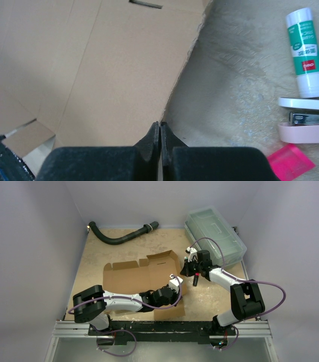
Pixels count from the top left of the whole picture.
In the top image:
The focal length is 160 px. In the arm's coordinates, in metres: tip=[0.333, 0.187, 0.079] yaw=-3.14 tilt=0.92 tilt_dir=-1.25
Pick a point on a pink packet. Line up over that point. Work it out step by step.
Pink packet: pixel (291, 162)
Where the gripper would land: (180, 115)
Error right in the picture ≈ 0.113 m
Error up in the picture ≈ -0.038 m
Picture right, in the arm's axes = (cos(yaw), sin(yaw)) = (cos(-3.14), sin(-3.14)) = (-1.000, -0.002)
Picture up, in the arm's axes = (-sin(yaw), cos(yaw)) = (0.002, -1.000)
Move = error right × picture right + error up × picture up = 0.113 × (-1.000, -0.002) + (-0.038) × (0.002, -1.000) = (-0.113, 0.038) m
New position = tip + move = (0.333, 0.187) + (-0.113, 0.038) = (0.220, 0.225) m
Length of the move = √((-0.113)² + 0.038²) = 0.119 m
Lined up already (within 0.02 m)? 0.119 ≥ 0.02, so no
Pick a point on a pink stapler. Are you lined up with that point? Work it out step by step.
Pink stapler: pixel (299, 124)
Where the gripper would land: (180, 115)
Error right in the picture ≈ 0.118 m
Error up in the picture ≈ -0.003 m
Picture right, in the arm's axes = (cos(yaw), sin(yaw)) = (cos(-3.14), sin(-3.14)) = (-1.000, -0.002)
Picture up, in the arm's axes = (-sin(yaw), cos(yaw)) = (0.002, -1.000)
Move = error right × picture right + error up × picture up = 0.118 × (-1.000, -0.002) + (-0.003) × (0.002, -1.000) = (-0.118, 0.003) m
New position = tip + move = (0.333, 0.187) + (-0.118, 0.003) = (0.215, 0.190) m
Length of the move = √((-0.118)² + 0.003²) = 0.118 m
Lined up (within 0.02 m)? 0.118 ≥ 0.02, so no
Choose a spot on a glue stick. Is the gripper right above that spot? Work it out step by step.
Glue stick: pixel (304, 52)
Where the gripper would land: (180, 115)
Error right in the picture ≈ 0.123 m
Error up in the picture ≈ 0.063 m
Picture right, in the arm's axes = (cos(yaw), sin(yaw)) = (cos(-3.14), sin(-3.14)) = (-1.000, -0.002)
Picture up, in the arm's axes = (-sin(yaw), cos(yaw)) = (0.002, -1.000)
Move = error right × picture right + error up × picture up = 0.123 × (-1.000, -0.002) + 0.063 × (0.002, -1.000) = (-0.123, -0.063) m
New position = tip + move = (0.333, 0.187) + (-0.123, -0.063) = (0.210, 0.124) m
Length of the move = √((-0.123)² + (-0.063)²) = 0.138 m
Lined up (within 0.02 m)? 0.138 ≥ 0.02, so no
